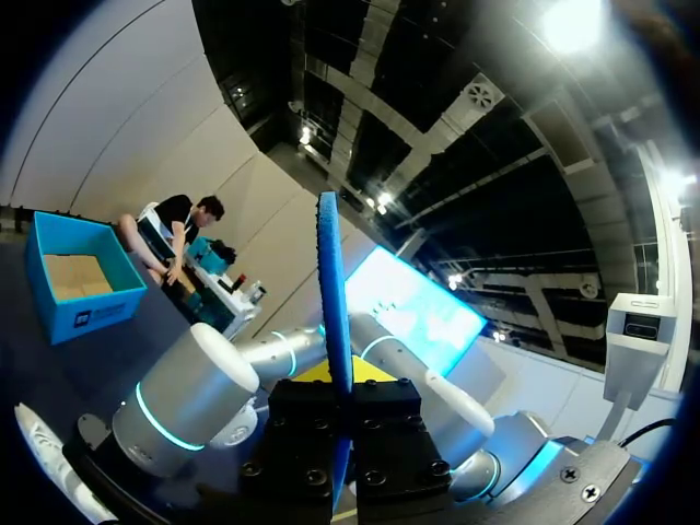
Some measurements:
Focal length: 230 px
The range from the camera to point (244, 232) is 2.23m.
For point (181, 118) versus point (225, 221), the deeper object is point (225, 221).
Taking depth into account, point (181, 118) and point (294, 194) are 1.50m apart.
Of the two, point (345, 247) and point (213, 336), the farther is point (345, 247).
